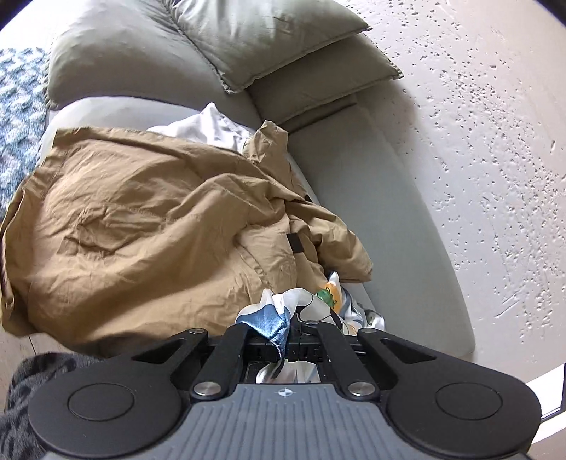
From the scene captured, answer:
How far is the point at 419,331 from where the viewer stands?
2.213ft

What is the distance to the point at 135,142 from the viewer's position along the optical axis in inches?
8.64

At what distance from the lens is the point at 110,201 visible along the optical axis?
0.181 m

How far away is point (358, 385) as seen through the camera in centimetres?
6.0

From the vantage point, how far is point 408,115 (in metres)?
0.715

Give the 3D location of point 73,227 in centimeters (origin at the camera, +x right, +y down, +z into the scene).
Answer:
(-16.8, -1.7, 15.6)

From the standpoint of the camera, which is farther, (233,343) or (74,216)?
(74,216)

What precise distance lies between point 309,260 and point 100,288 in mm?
276

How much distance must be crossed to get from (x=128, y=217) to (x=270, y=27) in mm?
617

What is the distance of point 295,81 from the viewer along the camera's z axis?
2.034ft

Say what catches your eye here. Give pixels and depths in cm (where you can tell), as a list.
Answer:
- crumpled tan garment [142,226]: 19.3 cm
- textured white wall [478,142]: 61.9 cm
- blue patterned rug [18,117]
- white garment [212,127]: 36.9 cm

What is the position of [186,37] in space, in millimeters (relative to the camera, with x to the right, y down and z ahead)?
(-269, -566, 496)

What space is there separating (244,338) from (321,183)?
68.2cm

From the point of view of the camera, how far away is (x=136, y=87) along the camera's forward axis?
33.3 cm

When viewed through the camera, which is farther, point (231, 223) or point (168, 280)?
point (231, 223)

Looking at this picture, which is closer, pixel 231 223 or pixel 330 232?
pixel 231 223

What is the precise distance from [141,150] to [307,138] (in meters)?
0.597

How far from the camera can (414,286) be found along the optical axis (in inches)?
26.85
